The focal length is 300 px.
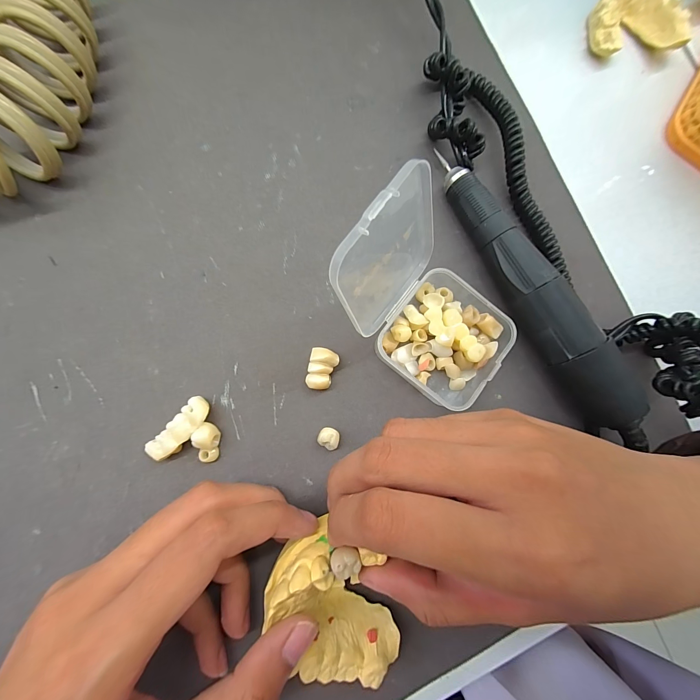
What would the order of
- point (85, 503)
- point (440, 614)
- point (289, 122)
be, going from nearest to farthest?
point (440, 614) → point (85, 503) → point (289, 122)

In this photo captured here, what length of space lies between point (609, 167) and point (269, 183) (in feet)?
0.722

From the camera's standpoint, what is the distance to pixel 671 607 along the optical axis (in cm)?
9.5

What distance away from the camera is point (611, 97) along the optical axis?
20.3cm

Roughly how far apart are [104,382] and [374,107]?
0.676 feet

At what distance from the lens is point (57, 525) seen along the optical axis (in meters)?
0.133

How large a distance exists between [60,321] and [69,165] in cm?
8.1

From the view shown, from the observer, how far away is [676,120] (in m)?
0.189

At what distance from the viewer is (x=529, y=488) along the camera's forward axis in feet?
0.285

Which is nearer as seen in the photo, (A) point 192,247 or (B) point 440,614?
(B) point 440,614

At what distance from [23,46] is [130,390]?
0.488 feet

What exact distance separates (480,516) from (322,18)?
0.869 feet

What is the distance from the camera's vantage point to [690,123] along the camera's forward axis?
0.183m

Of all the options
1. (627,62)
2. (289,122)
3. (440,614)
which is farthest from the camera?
(627,62)

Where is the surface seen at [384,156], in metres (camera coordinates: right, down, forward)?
(0.020, -0.110, 0.172)

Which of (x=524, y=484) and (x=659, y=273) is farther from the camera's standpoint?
(x=659, y=273)

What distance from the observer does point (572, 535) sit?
0.268 feet

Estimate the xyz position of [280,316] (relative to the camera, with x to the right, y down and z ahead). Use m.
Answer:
(-0.036, -0.017, 0.155)

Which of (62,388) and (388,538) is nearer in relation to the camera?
(388,538)

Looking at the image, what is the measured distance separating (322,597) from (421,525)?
0.082 meters

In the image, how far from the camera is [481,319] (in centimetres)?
15.3

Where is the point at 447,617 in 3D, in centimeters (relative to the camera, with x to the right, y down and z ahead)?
(3.5, 9.5, 10.7)

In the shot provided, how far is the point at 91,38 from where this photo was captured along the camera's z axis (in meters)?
0.146
